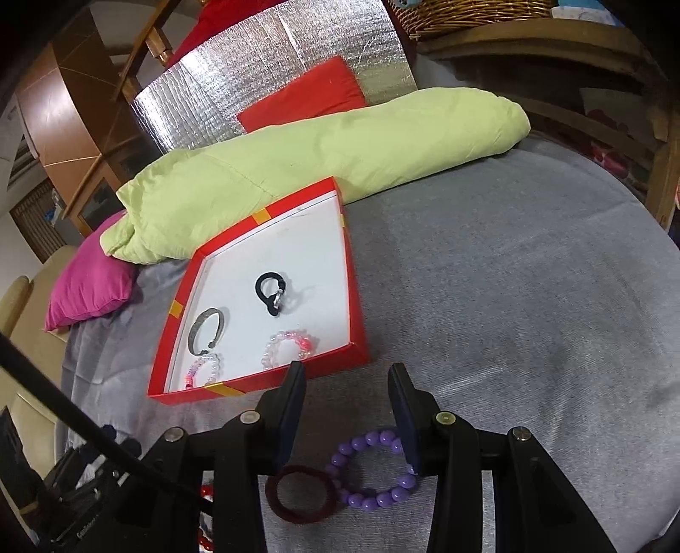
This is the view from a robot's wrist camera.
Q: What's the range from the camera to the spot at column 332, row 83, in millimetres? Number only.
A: 611
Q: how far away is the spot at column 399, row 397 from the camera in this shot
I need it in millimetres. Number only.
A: 95
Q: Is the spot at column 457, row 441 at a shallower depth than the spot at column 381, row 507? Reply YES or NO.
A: YES
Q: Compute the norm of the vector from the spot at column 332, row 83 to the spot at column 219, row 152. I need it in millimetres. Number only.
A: 531
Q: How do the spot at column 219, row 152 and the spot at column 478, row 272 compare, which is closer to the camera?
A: spot at column 478, row 272
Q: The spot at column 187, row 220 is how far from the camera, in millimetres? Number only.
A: 365
